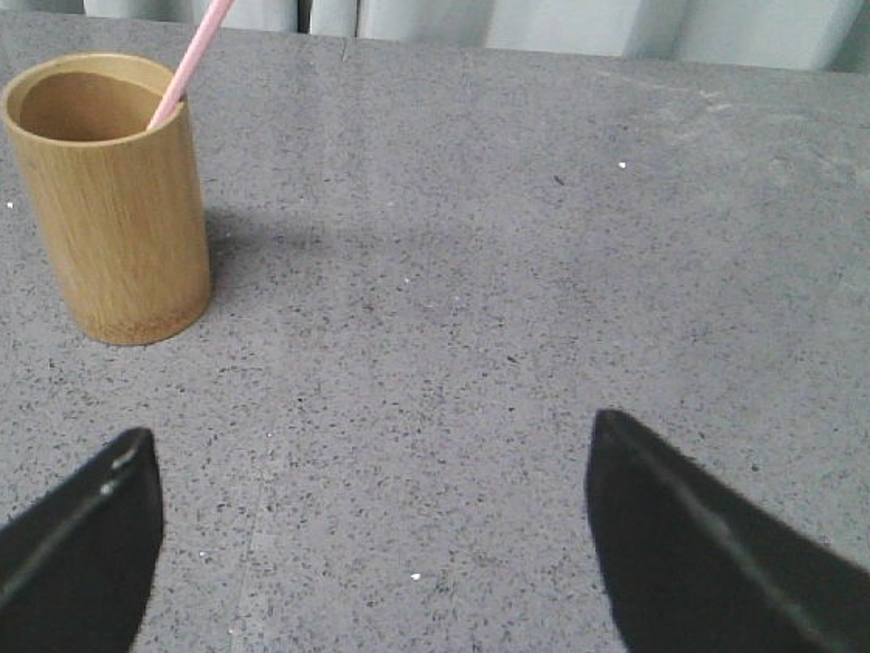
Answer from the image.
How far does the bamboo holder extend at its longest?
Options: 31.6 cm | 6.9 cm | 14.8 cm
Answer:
14.8 cm
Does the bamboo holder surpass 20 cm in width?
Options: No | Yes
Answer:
No
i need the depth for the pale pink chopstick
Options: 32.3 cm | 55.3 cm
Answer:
32.3 cm
